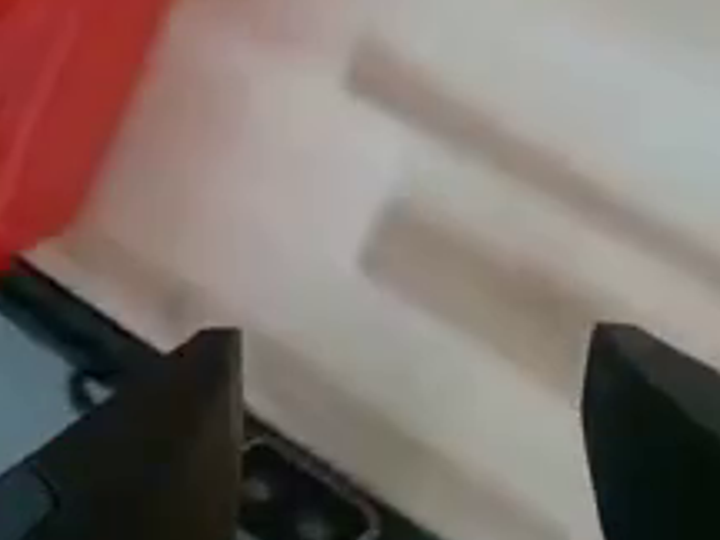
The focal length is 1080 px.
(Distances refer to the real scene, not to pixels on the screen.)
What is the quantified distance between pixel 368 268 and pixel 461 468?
6.1cm

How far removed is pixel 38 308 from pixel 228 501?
10.52 inches

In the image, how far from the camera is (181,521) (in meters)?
0.08

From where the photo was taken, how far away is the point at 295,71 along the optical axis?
0.30 m

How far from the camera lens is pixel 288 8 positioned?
0.30m

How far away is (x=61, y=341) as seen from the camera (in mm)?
346

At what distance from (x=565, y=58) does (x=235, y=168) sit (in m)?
0.10

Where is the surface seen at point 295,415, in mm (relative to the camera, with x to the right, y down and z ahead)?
(-20, 43, 325)

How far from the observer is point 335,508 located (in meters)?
0.30

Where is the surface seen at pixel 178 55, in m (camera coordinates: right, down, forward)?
(-0.055, -0.064, 0.317)

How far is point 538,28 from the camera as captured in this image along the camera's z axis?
0.917ft

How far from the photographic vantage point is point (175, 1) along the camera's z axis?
12.38 inches

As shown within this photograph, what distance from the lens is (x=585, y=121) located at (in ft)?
0.92

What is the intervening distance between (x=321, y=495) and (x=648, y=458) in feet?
0.73

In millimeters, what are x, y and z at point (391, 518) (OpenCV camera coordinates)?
(8, 71, 317)

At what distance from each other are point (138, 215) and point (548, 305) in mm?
128

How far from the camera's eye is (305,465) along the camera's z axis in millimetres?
318

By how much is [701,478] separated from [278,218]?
0.24m
